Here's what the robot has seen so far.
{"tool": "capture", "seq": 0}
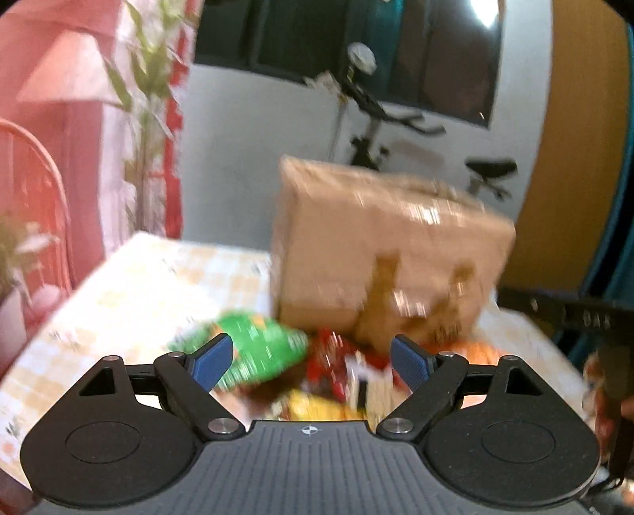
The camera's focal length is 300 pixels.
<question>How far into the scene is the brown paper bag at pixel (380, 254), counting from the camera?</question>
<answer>The picture puts the brown paper bag at pixel (380, 254) at a depth of 11.8 inches.</answer>
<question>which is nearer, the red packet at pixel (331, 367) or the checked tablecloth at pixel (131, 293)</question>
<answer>For the red packet at pixel (331, 367) versus the checked tablecloth at pixel (131, 293), closer to the camera is the red packet.</answer>
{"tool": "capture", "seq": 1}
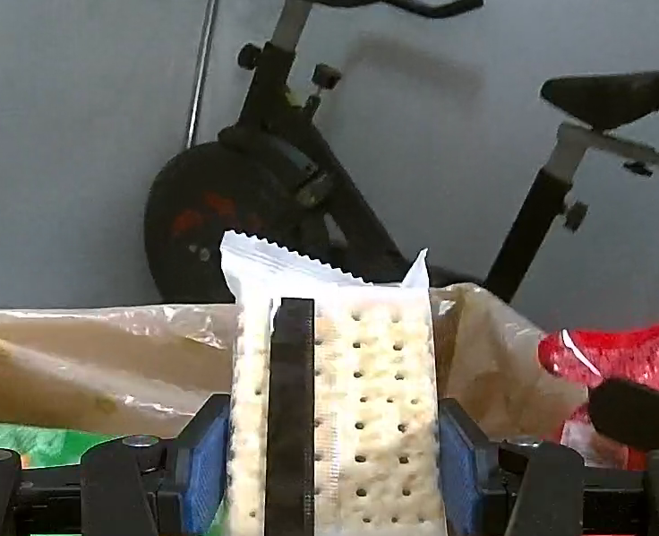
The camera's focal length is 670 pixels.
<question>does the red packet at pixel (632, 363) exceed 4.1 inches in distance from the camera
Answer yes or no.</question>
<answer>Yes</answer>
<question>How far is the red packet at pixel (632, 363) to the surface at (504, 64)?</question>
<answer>Straight-line distance, the red packet at pixel (632, 363) to the surface at (504, 64): 48.2 inches.</answer>
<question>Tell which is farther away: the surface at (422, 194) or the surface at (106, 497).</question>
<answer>For the surface at (422, 194) versus the surface at (106, 497), the deeper object is the surface at (422, 194).</answer>
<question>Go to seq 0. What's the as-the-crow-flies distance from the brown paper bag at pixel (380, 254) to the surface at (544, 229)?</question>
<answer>The distance separating the brown paper bag at pixel (380, 254) and the surface at (544, 229) is roughly 30.8 inches.</answer>
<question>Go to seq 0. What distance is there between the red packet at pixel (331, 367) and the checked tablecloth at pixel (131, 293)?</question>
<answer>Straight-line distance, the red packet at pixel (331, 367) to the checked tablecloth at pixel (131, 293): 13.2 inches.</answer>
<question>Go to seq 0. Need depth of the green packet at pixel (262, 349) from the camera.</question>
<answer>From the look of it, the green packet at pixel (262, 349) is 11.2 inches from the camera.</answer>
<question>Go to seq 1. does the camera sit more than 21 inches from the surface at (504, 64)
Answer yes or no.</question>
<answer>Yes</answer>
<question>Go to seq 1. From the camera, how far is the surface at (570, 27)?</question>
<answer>The surface at (570, 27) has a depth from the camera of 47.8 inches.</answer>
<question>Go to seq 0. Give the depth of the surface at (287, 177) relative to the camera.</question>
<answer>From where the picture was taken, the surface at (287, 177) is about 11.3 inches away.</answer>
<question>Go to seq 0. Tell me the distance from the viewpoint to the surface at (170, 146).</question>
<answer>The surface at (170, 146) appears at a camera distance of 28.1 inches.</answer>
